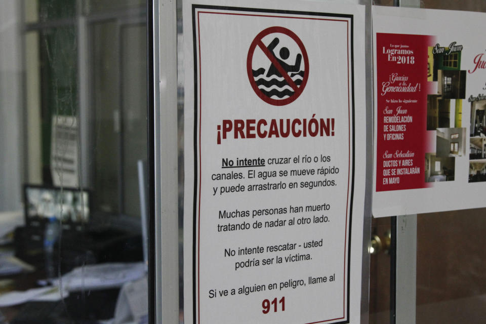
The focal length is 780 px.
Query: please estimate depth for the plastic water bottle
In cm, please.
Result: The plastic water bottle appears at a camera distance of 269 cm.
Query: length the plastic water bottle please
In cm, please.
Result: In real life, the plastic water bottle is about 21 cm long.
